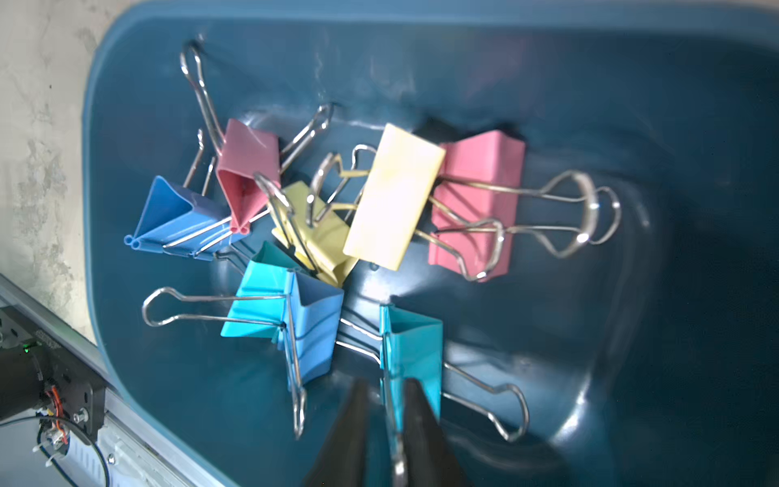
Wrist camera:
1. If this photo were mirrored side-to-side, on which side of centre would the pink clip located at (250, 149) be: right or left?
Right
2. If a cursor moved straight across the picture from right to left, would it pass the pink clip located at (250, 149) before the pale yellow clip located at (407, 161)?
No
